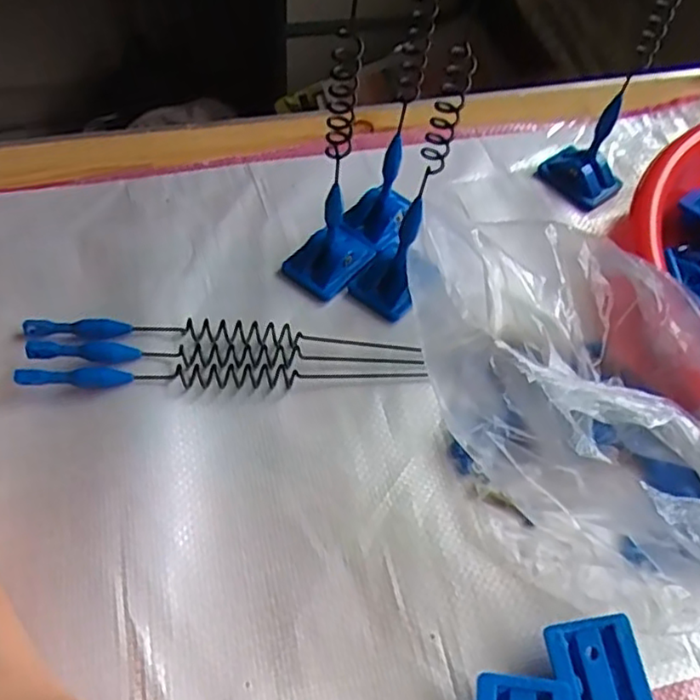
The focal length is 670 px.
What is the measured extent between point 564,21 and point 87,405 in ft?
3.318

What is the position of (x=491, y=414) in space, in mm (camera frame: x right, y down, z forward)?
(56, 26, 264)

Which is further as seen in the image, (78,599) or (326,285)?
(326,285)

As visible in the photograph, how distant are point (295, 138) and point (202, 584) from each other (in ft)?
0.919

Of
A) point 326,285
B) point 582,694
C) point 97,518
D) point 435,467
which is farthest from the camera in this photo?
point 326,285

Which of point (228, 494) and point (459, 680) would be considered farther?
point (228, 494)

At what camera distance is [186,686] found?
0.810 feet

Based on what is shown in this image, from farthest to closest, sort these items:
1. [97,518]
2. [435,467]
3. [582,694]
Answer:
[435,467] → [97,518] → [582,694]

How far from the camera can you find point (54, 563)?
0.880 feet

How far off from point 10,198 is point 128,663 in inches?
10.74

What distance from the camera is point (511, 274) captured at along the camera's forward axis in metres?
0.314

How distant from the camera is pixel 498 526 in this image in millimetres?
288

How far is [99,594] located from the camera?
0.852 ft

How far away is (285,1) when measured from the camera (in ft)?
4.178

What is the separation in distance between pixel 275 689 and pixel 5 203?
12.00 inches

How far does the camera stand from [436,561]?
28.4 centimetres

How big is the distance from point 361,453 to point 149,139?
0.249m

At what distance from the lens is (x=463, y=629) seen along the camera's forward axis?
26.9 cm

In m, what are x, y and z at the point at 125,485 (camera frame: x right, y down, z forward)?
(-0.098, 0.059, 0.286)

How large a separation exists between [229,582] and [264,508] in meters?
0.035

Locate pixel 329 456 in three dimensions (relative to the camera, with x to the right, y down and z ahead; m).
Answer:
(-0.010, 0.049, 0.308)

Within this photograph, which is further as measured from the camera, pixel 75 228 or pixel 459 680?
pixel 75 228

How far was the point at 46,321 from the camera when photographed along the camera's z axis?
331 millimetres
